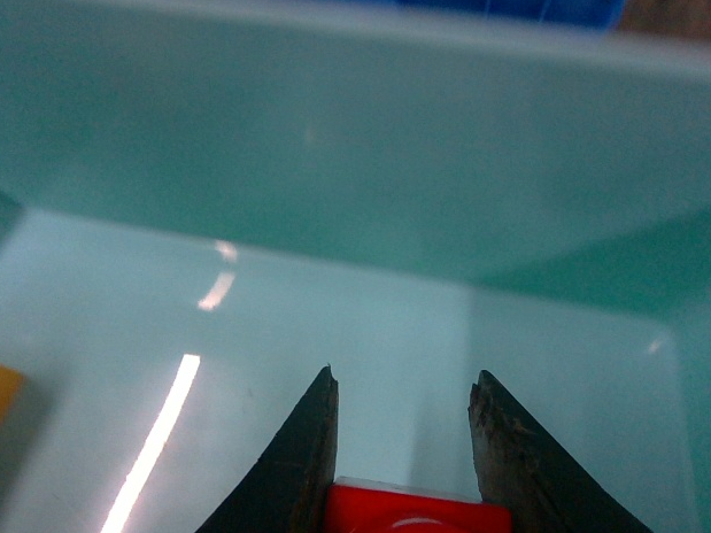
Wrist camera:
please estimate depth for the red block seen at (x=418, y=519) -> Approximately 7 cm
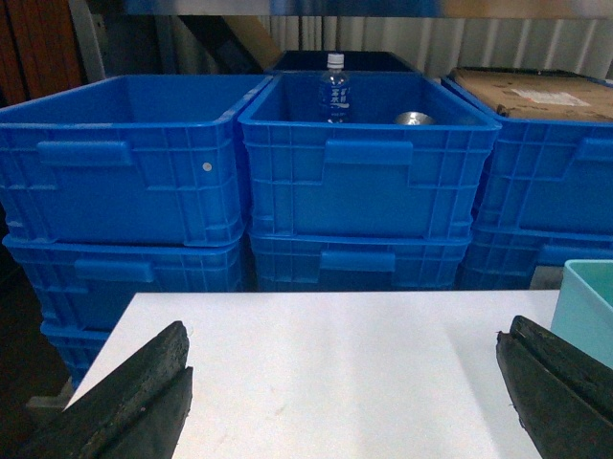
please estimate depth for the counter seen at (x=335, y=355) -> Approximately 43 cm
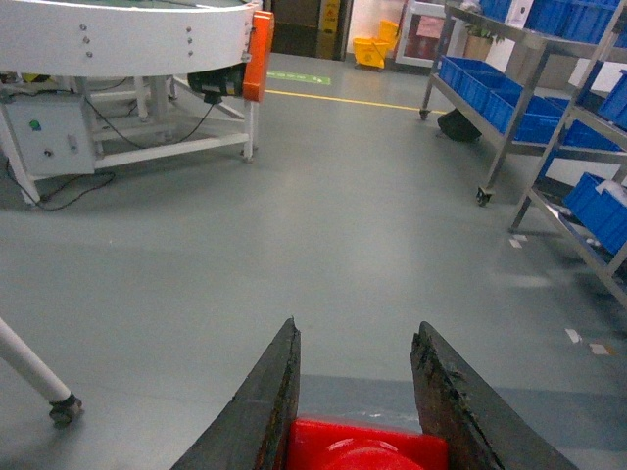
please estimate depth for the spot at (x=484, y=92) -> Approximately 243 cm
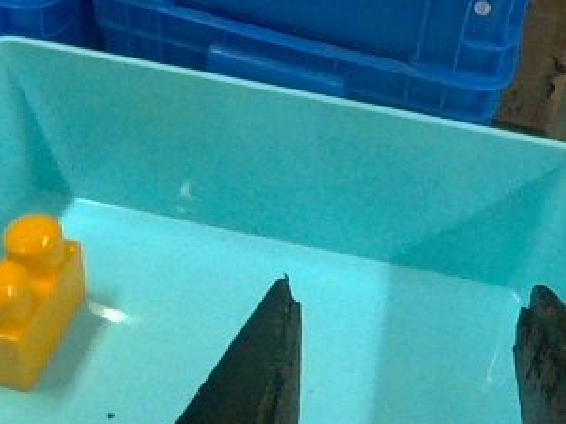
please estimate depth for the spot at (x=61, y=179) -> Approximately 44 cm
